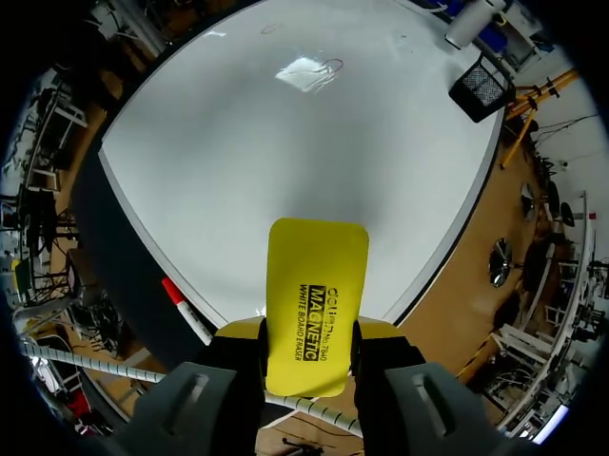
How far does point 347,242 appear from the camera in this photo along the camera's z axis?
0.313 feet

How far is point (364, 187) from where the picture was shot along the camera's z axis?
0.207 meters

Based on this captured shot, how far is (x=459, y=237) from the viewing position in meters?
0.215

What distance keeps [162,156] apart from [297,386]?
0.976 ft

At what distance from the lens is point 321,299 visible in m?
0.093

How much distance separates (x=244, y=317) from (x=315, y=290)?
15.2cm

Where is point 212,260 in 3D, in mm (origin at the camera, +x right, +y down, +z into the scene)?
(-108, 32, 204)

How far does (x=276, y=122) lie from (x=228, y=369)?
234mm

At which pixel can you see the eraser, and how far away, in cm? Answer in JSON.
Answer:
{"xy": [316, 286], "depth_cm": 9.3}

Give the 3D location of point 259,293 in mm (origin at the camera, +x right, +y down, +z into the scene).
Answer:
(-54, 65, 204)

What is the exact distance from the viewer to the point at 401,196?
0.207 metres

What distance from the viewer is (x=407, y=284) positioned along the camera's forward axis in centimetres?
20.7

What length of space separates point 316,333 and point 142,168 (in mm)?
308

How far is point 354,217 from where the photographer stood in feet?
0.677

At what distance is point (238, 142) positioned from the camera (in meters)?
0.206
